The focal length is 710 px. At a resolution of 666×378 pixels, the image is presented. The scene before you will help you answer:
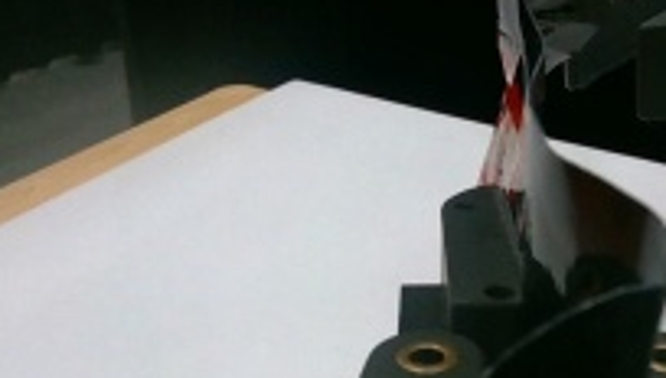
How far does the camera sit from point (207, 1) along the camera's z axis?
1490mm

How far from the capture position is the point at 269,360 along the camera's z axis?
365 mm

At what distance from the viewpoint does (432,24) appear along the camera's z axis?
1.070 m

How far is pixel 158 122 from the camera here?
66.5 cm

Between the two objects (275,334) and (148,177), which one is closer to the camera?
(275,334)

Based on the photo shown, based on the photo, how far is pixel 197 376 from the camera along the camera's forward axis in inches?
14.10

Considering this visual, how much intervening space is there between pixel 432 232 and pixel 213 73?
45.37 inches

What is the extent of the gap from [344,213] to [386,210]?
3.0 cm

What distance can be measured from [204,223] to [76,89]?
7.086 feet

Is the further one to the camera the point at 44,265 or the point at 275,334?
the point at 44,265

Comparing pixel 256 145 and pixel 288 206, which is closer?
pixel 288 206

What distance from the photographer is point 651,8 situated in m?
0.186

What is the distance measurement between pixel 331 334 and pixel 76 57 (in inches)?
96.64

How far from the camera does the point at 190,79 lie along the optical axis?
61.28 inches

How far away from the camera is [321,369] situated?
14.02 inches

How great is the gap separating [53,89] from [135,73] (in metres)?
0.998

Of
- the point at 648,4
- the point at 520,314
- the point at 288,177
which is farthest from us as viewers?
the point at 288,177

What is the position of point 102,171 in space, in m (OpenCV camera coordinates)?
(-0.172, -0.011, 0.583)

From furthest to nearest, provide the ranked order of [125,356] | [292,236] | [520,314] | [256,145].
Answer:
1. [256,145]
2. [292,236]
3. [125,356]
4. [520,314]

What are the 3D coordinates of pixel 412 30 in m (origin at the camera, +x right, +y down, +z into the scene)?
(0.125, -0.238, 1.103)

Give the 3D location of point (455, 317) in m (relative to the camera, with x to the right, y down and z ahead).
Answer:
(0.015, 0.016, 0.085)

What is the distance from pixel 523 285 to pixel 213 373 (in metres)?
0.296

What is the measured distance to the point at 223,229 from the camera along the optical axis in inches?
18.85
